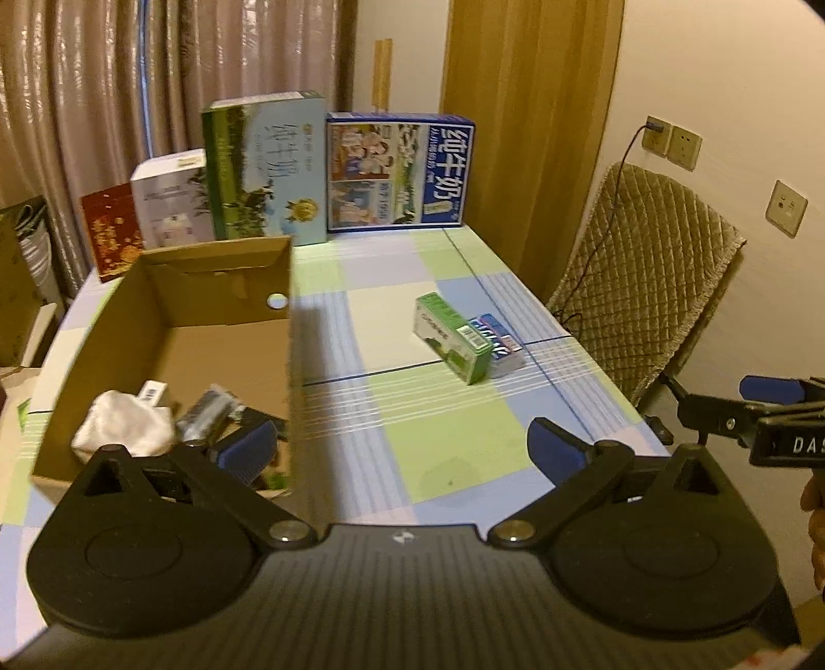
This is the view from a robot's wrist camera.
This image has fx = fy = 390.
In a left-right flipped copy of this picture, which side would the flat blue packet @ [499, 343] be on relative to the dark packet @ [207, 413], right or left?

Left

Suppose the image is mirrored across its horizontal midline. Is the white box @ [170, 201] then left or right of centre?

Left

